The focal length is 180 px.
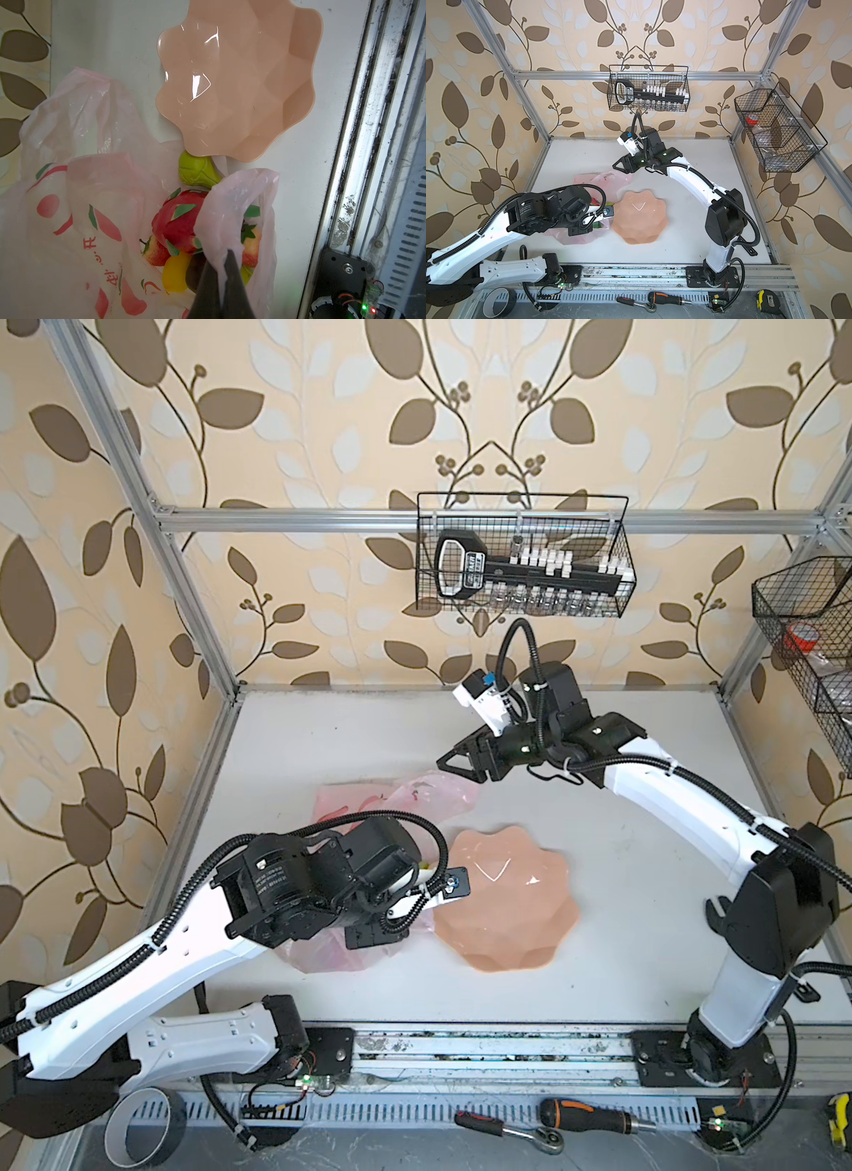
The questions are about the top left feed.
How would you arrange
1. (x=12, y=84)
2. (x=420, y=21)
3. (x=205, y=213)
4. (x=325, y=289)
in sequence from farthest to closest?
1. (x=12, y=84)
2. (x=325, y=289)
3. (x=420, y=21)
4. (x=205, y=213)

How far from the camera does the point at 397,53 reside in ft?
0.744

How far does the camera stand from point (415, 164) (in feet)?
0.742

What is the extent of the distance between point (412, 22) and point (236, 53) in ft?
0.780

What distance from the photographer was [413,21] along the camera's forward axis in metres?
0.218

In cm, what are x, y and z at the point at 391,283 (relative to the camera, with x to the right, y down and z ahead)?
(26.2, 17.1, 24.6)

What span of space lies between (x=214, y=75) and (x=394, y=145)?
29.2 centimetres

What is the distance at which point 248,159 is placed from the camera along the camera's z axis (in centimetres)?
25.3

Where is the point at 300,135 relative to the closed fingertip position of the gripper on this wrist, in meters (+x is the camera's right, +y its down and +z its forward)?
(0.138, -0.087, 0.188)

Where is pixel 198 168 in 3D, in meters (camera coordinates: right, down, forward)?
(-0.022, 0.014, 0.302)

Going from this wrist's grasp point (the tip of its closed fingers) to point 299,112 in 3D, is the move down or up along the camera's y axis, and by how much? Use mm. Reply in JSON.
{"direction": "up", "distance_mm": 109}

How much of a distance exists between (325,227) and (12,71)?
76.9 cm

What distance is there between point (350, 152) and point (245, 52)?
224 millimetres

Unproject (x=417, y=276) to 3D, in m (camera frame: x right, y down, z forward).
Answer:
(0.288, 0.154, 0.234)

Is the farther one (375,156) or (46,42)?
(46,42)

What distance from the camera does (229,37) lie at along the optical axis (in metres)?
0.299

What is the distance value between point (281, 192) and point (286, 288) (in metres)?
0.162

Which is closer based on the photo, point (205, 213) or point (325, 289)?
point (205, 213)

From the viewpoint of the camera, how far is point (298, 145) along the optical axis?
0.284 metres

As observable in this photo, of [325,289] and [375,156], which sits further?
[325,289]

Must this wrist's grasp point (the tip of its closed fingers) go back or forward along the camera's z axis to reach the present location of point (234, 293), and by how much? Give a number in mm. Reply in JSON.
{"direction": "back", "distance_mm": 26}

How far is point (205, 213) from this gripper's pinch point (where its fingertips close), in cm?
2.5

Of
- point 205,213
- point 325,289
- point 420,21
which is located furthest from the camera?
point 325,289

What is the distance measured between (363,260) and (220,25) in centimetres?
40.7

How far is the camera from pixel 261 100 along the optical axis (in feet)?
0.962

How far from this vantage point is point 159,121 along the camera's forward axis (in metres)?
0.383

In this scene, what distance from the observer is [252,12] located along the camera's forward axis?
10.52 inches
